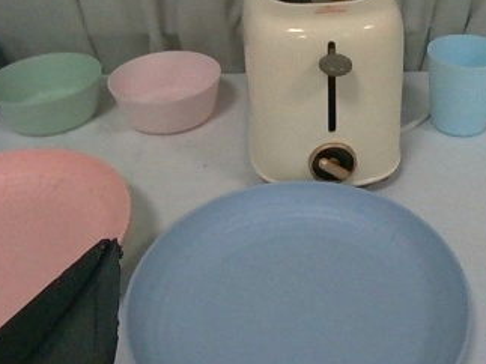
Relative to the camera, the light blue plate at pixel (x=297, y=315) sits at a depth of 40.7cm.
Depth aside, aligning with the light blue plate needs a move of 0.6cm left and 25.6cm down.
